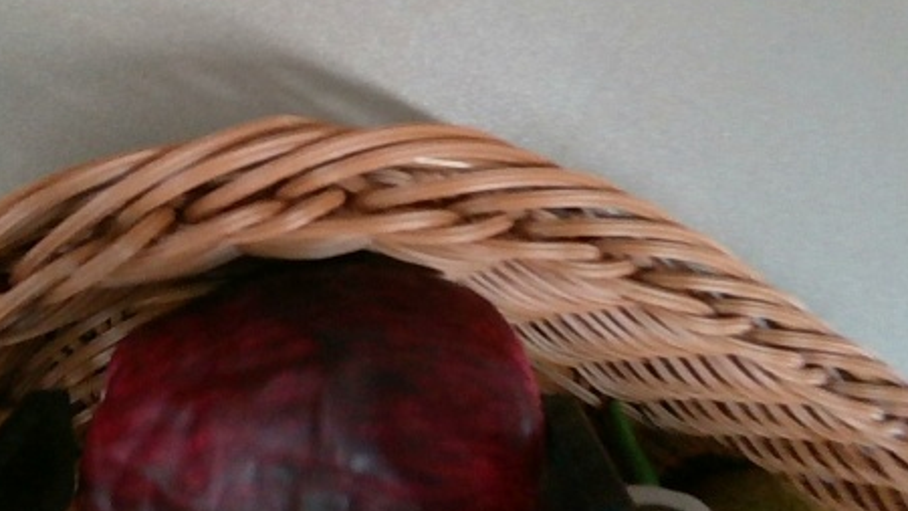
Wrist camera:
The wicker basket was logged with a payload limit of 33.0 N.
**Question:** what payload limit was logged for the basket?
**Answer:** The basket's logged payload limit is 33.0 N.

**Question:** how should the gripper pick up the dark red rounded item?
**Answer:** Come in from above, clear of the woven rim, and close gently around its sides.

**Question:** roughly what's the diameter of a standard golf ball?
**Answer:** about 43 mm

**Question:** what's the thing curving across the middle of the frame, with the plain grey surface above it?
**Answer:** rim of a wicker basket

**Question:** How far apart are the jaw tips and the point at pixel (315, 449)?
**Answer:** 5.0 centimetres.

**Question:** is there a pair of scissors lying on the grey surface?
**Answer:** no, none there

